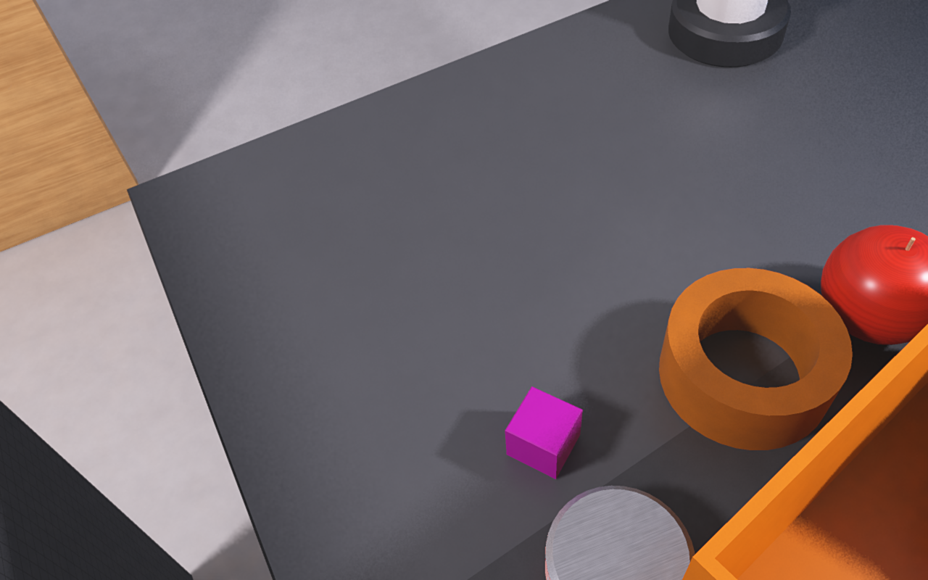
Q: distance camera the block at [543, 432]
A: 502 millimeters
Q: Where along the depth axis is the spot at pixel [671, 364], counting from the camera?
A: 522 millimeters
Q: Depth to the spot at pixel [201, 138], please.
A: 1958 millimeters
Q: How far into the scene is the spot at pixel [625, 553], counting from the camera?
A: 453 millimeters
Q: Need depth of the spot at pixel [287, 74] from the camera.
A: 2088 millimeters
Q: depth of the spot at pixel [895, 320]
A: 514 millimeters
